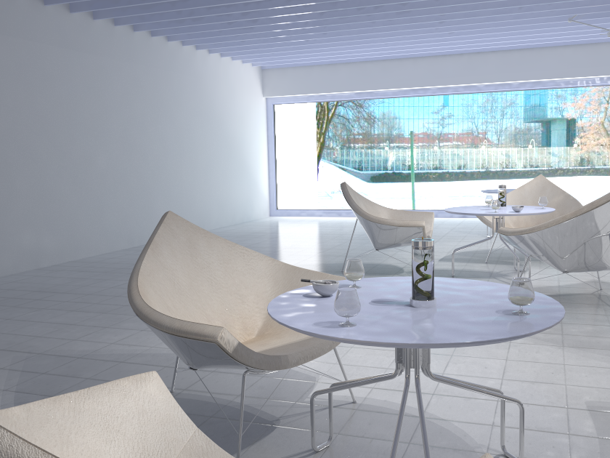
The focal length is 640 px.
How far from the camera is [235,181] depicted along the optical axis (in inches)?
387

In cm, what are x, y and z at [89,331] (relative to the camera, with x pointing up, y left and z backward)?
(-59, 124, -372)

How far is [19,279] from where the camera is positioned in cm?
548

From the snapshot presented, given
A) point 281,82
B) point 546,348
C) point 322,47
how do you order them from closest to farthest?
point 546,348
point 322,47
point 281,82

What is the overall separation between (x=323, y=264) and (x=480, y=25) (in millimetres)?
3860

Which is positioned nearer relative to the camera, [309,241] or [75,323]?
[75,323]

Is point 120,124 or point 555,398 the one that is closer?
point 555,398

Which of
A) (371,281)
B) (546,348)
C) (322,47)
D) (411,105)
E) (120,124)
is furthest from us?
(411,105)

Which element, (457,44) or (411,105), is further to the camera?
(411,105)

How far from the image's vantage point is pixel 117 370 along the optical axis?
9.83ft

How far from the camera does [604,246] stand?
12.7 feet

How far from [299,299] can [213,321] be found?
0.67 metres

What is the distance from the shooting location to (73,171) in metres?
6.49

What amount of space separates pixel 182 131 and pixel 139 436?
7350mm

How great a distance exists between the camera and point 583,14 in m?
7.30

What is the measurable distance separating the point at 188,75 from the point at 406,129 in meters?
4.65

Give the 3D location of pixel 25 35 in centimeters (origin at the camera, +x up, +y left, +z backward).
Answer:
(176, 254, -588)

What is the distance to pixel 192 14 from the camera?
264 inches

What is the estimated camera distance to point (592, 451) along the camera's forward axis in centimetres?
205

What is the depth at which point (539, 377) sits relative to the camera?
2.74m

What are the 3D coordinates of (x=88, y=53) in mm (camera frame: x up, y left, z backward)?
(1814, 2235, -6683)

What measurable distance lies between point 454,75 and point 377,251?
422 cm

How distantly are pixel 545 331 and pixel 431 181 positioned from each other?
8377 mm
